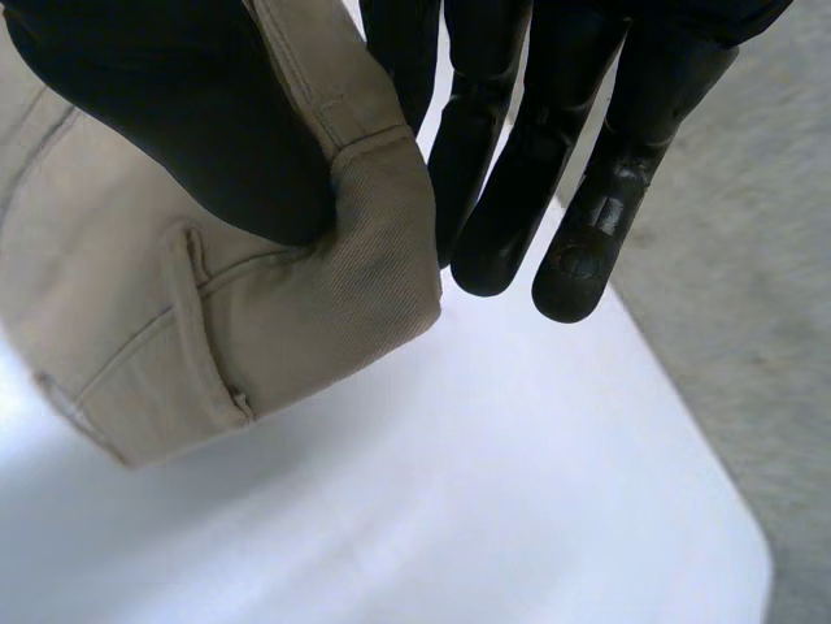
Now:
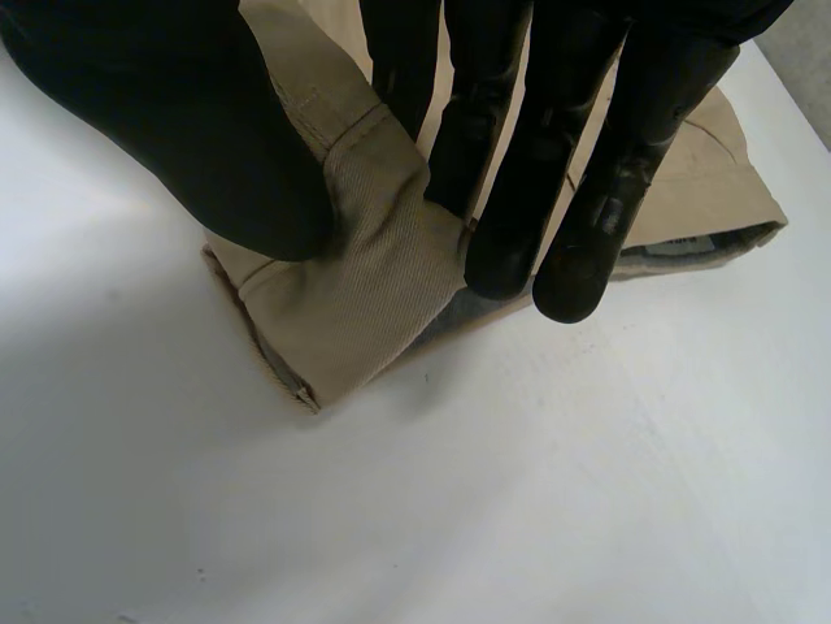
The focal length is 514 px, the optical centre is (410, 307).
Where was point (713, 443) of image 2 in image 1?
[409, 558]
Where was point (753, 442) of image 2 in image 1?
[450, 550]
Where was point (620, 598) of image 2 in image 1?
out of view
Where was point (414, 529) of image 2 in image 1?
out of view
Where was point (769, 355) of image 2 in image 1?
[484, 470]
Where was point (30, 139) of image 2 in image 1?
out of view
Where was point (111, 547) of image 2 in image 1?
out of view
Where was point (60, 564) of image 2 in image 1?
out of view
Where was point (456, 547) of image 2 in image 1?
out of view
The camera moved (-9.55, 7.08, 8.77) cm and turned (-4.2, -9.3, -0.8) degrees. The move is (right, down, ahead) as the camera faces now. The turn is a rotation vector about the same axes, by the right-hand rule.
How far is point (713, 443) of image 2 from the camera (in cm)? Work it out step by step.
Same point in image 1: (409, 558)
Lens distortion: small
Corrected for the turn = (409, 558) rotated by (4.2, 9.3, 0.8) degrees = (489, 516)
Shift in x = 489 - 713 = -224 px
Pixels from centre = 489 - 410 = 79 px
Depth = (focal length * move right - pixels from centre * move ahead) / shift = (514 * (-9.55) - 79 * 8.77) / (-224) = (-4908.7 - 692.83) / (-224) = -5601.53 / (-224) = 25.0 cm
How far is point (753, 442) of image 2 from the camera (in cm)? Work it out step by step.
Same point in image 1: (450, 550)
Lens distortion: small
Corrected for the turn = (450, 550) rotated by (4.2, 9.3, 0.8) degrees = (530, 512)
Shift in x = 530 - 753 = -223 px
Pixels from centre = 530 - 410 = 120 px
Depth = (focal length * move right - pixels from centre * move ahead) / shift = (514 * (-9.55) - 120 * 8.77) / (-223) = (-4908.7 - 1052.4) / (-223) = -5961.1 / (-223) = 26.7 cm
